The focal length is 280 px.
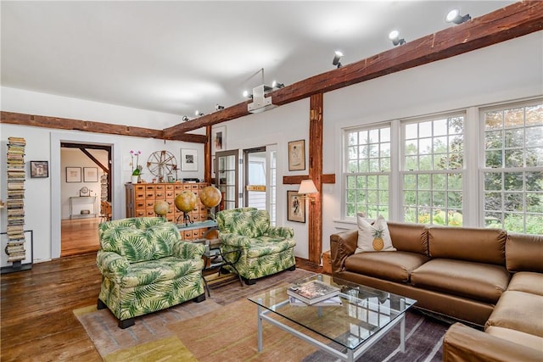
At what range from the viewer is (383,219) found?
3.47 metres

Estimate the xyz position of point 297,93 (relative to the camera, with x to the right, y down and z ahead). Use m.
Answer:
(0.34, -1.15, 3.69)

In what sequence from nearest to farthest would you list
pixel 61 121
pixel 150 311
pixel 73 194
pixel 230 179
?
pixel 150 311 < pixel 61 121 < pixel 230 179 < pixel 73 194

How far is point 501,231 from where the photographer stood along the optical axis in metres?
2.74

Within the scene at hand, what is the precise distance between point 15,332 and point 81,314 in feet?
1.64

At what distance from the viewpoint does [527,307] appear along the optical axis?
1.86 m

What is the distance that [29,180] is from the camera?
189 inches

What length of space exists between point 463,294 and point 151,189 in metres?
5.31

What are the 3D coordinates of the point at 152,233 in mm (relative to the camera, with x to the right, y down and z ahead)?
(-1408, 621, 3311)

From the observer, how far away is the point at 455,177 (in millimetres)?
3354

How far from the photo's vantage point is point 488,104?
3.01m

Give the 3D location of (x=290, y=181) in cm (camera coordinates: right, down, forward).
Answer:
(34, 0, 498)

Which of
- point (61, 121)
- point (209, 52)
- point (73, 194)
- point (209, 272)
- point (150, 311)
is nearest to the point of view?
point (150, 311)

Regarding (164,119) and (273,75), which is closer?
(273,75)

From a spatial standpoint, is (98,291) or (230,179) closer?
(98,291)

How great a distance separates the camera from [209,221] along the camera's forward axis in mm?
4355

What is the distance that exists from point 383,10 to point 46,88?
5308 mm

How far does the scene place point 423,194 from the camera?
3.60 metres

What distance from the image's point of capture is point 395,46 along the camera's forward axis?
2.91 meters

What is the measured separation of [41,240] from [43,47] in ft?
11.0

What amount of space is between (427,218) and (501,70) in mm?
1796

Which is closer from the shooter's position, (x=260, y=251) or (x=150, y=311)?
(x=150, y=311)

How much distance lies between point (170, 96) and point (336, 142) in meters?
3.15
